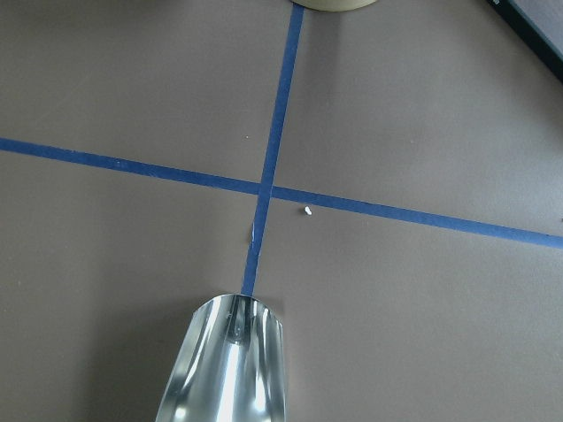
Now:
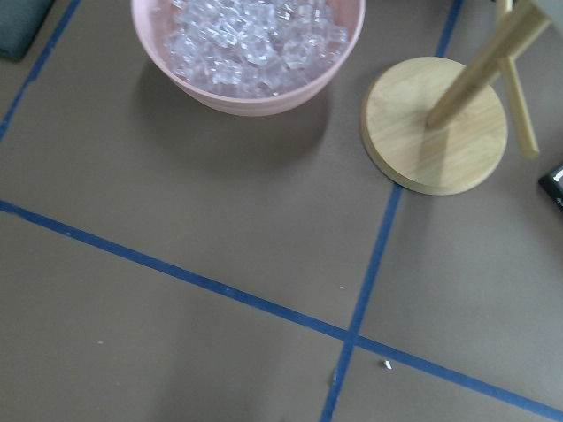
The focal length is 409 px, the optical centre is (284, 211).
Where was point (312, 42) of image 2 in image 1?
out of view
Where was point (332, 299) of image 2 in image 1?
[238, 152]
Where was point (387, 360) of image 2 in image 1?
[306, 206]
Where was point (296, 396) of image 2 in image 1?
[215, 260]
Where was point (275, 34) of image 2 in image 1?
out of view
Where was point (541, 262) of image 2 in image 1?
[469, 70]
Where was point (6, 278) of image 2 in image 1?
out of view
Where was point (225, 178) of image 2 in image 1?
[87, 31]
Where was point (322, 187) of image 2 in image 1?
[207, 23]
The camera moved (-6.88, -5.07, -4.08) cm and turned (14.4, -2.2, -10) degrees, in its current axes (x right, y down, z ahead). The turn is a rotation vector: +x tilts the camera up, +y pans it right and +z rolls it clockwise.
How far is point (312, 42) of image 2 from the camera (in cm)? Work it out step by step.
Match in image 1: out of view, so can't triangulate
Depth ≈ 37.9 cm
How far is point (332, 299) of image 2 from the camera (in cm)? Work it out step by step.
Match in image 1: (238, 152)
Lens distortion: small
Corrected for the turn = (238, 152) rotated by (-14.4, 2.2, 10) degrees = (256, 249)
Shift in x = 256 - 332 = -76 px
Pixels from centre = 256 - 284 = -28 px
Depth = (focal length * move right - pixels from centre * move ahead) / shift = (409 * (-6.88) - (-28) * (-4.08)) / (-76) = (-2813.92 - 114.24) / (-76) = -2928.16 / (-76) = 38.5 cm
